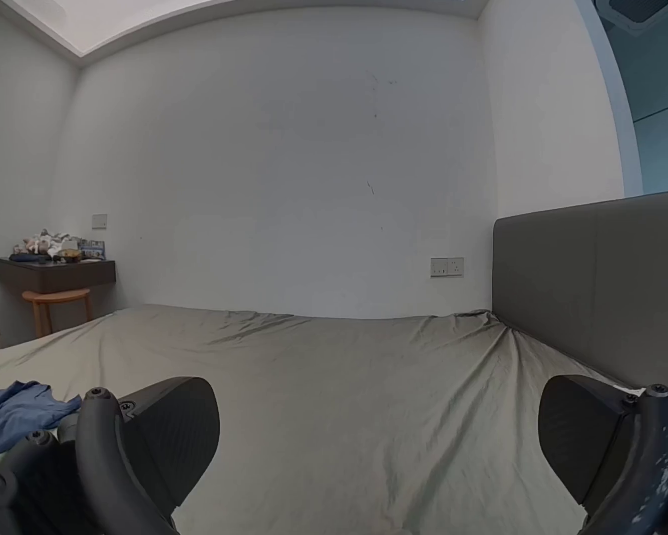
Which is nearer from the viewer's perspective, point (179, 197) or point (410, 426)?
point (410, 426)

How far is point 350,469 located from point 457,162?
1402 mm

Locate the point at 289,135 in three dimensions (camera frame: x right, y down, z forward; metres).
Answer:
(-0.251, -0.674, 1.367)

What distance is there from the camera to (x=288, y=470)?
1.382ft

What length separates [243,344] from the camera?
3.401 ft

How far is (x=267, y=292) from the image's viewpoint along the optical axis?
4.740ft

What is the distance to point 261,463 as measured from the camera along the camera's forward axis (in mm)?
433

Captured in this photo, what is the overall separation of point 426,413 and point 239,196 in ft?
4.25

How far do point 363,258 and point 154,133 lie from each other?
4.895ft

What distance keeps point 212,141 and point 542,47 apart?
169.3cm

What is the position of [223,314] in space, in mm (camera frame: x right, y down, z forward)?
(-577, 247, 1418)

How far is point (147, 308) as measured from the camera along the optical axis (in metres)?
1.41

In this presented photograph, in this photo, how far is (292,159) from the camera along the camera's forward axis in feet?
4.52

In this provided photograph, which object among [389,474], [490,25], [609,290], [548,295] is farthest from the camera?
[490,25]

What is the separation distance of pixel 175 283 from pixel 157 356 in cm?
74.3

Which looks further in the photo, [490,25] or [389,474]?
[490,25]

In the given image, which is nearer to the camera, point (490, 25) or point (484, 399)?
point (484, 399)

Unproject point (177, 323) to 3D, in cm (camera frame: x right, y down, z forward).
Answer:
(-74.1, 27.1, 121.7)

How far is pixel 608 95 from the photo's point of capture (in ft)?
1.49

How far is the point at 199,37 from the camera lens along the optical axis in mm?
1357

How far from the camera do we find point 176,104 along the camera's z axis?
140.6 cm

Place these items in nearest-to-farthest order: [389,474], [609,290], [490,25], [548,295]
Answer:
[389,474] → [609,290] → [548,295] → [490,25]

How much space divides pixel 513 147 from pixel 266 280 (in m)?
1.40
